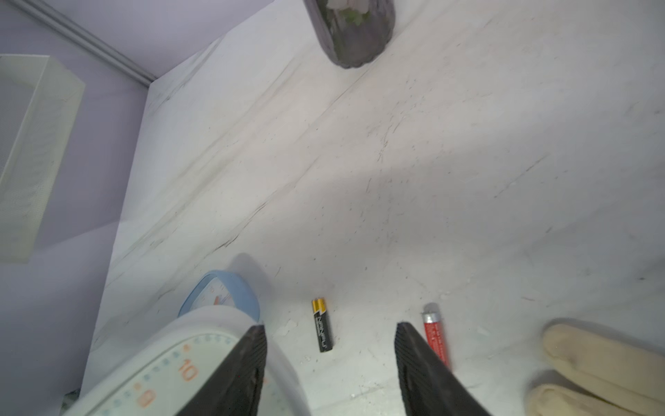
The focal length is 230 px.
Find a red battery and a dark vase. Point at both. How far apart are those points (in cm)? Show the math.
Red battery: pixel (430, 317), depth ≈ 20.4 cm
Dark vase: pixel (354, 25), depth ≈ 26.8 cm
Gap across the image ≈ 29.0 cm
Depth gap = 26.8 − 20.4 = 6.4 cm
Straight-line distance = √(gap across the image² + depth gap²) = √(29.0² + 6.4²) = 29.7 cm
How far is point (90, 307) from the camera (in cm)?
51.4
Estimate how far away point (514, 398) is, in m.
0.177
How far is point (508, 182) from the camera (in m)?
0.211
